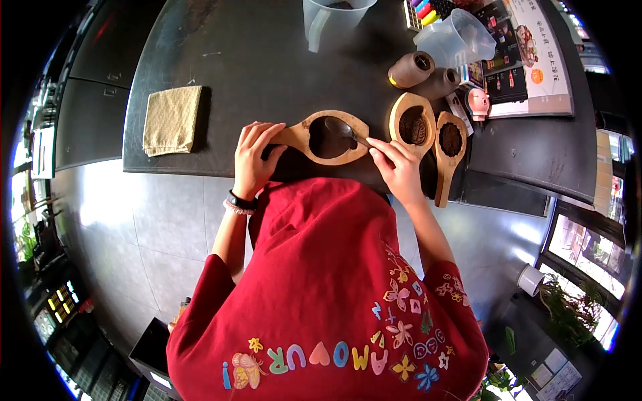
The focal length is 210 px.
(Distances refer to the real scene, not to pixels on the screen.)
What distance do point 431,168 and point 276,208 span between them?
35.1cm

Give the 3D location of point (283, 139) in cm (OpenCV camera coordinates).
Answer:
(-7.4, -11.6, 34.0)

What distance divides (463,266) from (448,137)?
5.777ft

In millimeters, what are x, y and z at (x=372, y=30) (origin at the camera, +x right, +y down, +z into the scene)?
(104, -391, 323)

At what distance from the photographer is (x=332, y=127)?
34.7 centimetres

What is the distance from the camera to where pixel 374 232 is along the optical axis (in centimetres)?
30.9

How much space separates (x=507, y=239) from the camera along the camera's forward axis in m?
1.658

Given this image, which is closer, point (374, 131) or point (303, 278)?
point (303, 278)

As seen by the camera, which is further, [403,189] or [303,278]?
[403,189]

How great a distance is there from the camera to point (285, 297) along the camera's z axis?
18.7 cm

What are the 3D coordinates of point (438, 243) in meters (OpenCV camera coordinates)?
(0.209, 0.069, 0.337)

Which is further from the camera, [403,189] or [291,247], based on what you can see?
[403,189]

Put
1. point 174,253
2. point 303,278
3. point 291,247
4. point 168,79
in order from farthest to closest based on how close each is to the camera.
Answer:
point 174,253 > point 168,79 > point 291,247 > point 303,278

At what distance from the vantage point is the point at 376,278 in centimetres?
22.3

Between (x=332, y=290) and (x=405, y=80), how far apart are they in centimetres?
37.3

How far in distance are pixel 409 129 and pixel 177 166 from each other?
1.620ft

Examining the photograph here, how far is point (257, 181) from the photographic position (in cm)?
32.9

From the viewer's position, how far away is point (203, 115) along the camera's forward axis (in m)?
0.329

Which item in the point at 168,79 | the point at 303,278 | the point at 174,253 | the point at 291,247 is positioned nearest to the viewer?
the point at 303,278

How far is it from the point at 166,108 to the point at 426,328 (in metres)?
0.586

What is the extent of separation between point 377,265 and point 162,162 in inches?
18.42

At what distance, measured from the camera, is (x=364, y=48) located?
1.091 ft

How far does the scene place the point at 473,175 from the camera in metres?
0.423
